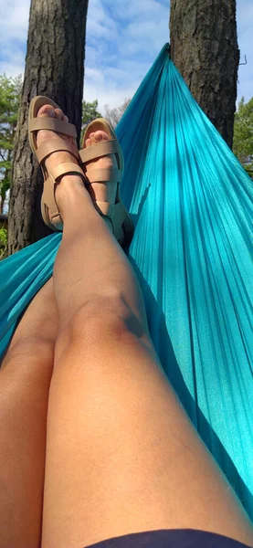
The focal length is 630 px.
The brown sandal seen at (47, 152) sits 111 centimetres from the camera.
